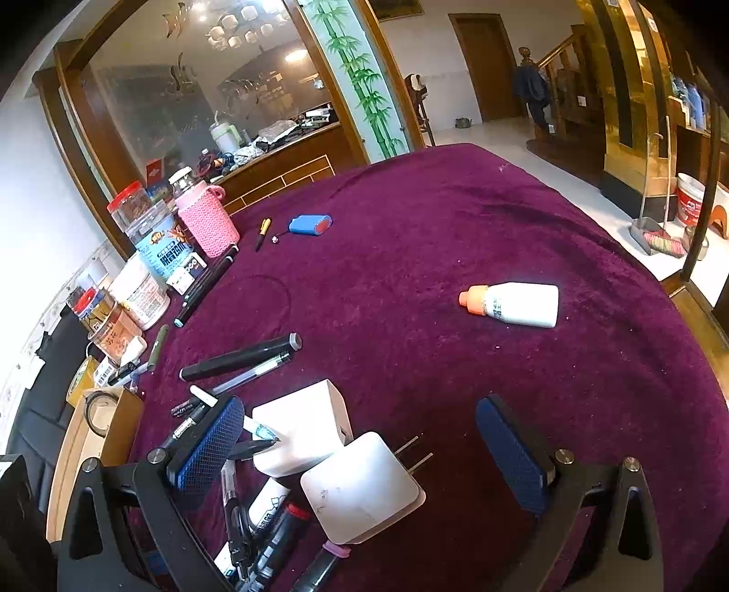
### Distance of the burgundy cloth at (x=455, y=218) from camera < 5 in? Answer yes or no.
no

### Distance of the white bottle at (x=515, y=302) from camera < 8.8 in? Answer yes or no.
yes

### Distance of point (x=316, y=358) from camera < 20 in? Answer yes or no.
yes

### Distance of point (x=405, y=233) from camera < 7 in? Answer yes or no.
no

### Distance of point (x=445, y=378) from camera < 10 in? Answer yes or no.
yes

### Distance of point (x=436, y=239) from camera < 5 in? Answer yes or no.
no

